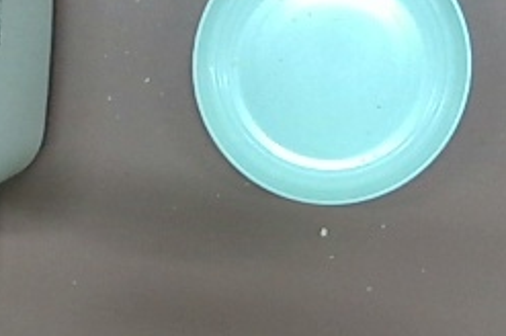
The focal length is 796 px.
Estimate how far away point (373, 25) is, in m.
0.58
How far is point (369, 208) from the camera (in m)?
0.61
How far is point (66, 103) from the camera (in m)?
0.61
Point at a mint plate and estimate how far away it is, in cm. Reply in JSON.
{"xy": [330, 64], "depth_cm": 58.7}
